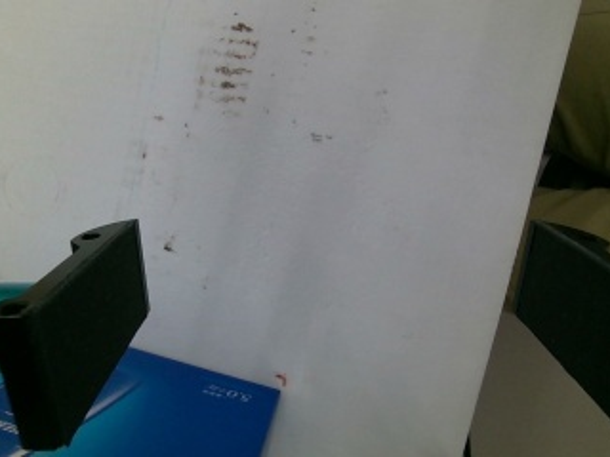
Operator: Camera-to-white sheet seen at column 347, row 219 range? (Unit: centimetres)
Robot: 31.2
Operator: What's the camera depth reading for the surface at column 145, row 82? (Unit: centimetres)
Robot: 32.3
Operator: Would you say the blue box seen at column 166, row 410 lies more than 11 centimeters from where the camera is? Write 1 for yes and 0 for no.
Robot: 1
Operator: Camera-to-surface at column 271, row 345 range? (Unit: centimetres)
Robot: 31.9
